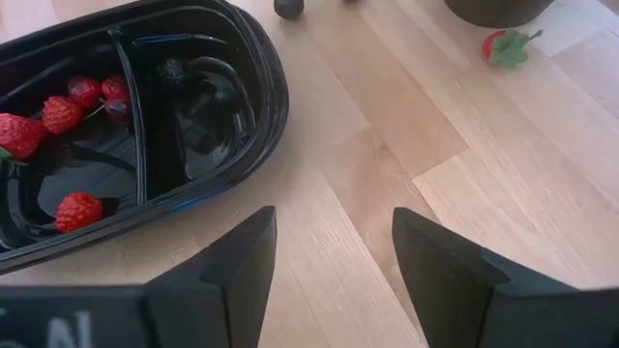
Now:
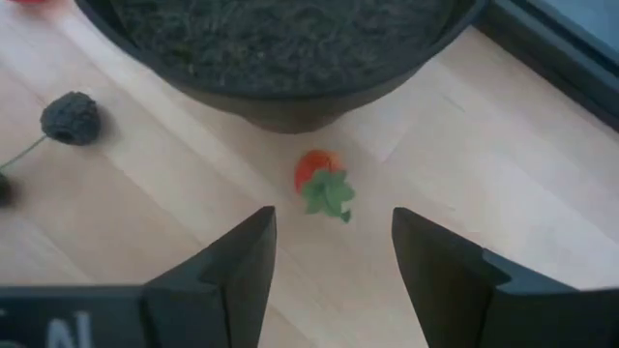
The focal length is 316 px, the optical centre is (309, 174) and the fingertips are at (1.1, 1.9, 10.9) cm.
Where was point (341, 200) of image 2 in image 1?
[516, 61]
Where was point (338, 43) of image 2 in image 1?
out of view
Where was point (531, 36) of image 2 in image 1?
out of view
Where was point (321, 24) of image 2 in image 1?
out of view
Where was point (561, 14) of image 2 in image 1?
out of view
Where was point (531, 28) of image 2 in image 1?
out of view
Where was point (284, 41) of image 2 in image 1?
out of view
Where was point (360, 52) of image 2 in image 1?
out of view
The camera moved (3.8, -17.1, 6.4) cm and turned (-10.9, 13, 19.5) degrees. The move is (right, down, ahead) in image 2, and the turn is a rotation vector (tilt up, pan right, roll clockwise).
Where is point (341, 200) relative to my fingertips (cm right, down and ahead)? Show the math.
Same point in image 1: (516, 61)
Lens distortion: small
Without the rotation = (516, 61) rotated by (10.9, -13, -19.5) degrees = (385, -49)
Shift in y = -49 - 200 = -249 px
Pixels from centre = -49 - 174 = -223 px
Depth = (focal length × move down - pixels from centre × move ahead) / shift = (316 × (-17.1) - (-223) × 6.4) / (-249) = (-5403.6 - (-1427.2)) / (-249) = -3976.4 / (-249) = 16.0 cm
Right of the camera = (x - centre x) × depth / focal length = (341 - 309) × 16.0 / 316 = 1.6 cm
Down from the camera = (y - centre y) × depth / focal length = (200 - 174) × 16.0 / 316 = 1.3 cm
From the fingertips = (right, down, depth) - fingertips = (1.6, 1.3, 16.0) - (1.1, 1.9, 10.9) = (0.5, -0.6, 5.1) cm
Would closing now pinch that exact spot? no
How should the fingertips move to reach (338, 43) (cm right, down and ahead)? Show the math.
Same point in image 1: out of view, so can't triangulate
Depth by eye ≈ 9.1 cm
Right of the camera = (x - centre x) × depth / focal length = (338 - 309) × 9.1 / 316 = 0.8 cm
Down from the camera = (y - centre y) × depth / focal length = (43 - 174) × 9.1 / 316 = -3.8 cm
From the fingertips = (right, down, depth) - fingertips = (0.8, -3.8, 9.1) - (1.1, 1.9, 10.9) = (-0.3, -5.7, -1.8) cm
Would closing now pinch that exact spot? no
